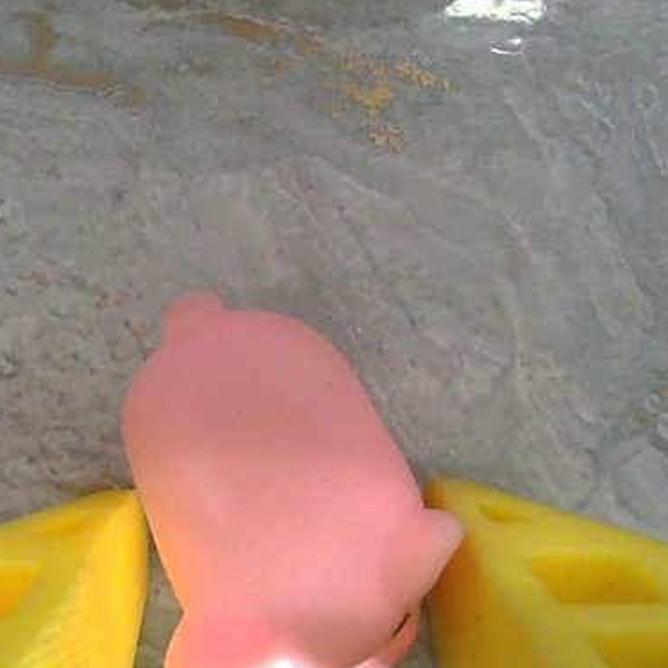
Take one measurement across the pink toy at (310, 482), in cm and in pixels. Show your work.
Physical size ≈ 3.1 cm
Endpoints: (147, 511), (408, 466)
Apparent size = √((408 − 147)² + (511 − 466)²) = 265 px
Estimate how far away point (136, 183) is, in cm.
10.3
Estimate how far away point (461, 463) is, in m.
0.097
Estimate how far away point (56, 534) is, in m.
0.078
